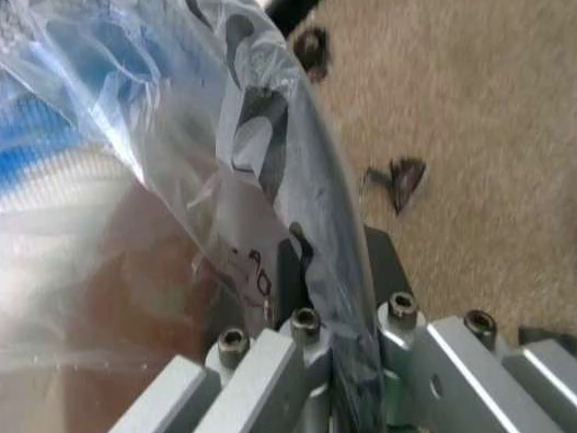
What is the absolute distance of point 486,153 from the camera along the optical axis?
33.1 cm

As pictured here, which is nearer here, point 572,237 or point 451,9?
point 572,237

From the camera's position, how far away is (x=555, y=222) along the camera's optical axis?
0.29 m

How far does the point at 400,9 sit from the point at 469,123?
130 millimetres

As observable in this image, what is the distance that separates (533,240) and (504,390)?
288 mm

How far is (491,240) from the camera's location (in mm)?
316

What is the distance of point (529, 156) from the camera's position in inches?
12.28

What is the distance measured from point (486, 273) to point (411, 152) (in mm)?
115

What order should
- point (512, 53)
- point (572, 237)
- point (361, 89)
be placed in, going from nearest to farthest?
point (572, 237) < point (512, 53) < point (361, 89)

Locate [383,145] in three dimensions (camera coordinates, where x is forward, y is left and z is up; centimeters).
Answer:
(38.6, -10.3, 5.7)

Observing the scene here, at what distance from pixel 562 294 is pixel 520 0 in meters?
0.21

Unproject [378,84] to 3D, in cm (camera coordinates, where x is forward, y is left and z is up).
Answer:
(40.3, -10.1, 11.1)

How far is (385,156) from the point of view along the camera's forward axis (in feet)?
1.26

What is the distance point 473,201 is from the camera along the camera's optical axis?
12.99 inches

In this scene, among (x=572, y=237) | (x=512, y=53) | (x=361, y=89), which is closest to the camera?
(x=572, y=237)

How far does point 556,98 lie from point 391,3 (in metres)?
0.18

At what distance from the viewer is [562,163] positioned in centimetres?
29.9

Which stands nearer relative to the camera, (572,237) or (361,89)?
(572,237)

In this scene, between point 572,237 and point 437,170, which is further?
point 437,170

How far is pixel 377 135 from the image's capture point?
39.4 centimetres

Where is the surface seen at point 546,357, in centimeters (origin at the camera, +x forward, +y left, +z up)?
(7.4, -5.4, -2.2)

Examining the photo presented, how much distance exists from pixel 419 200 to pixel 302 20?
0.24m

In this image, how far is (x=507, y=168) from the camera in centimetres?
32.0
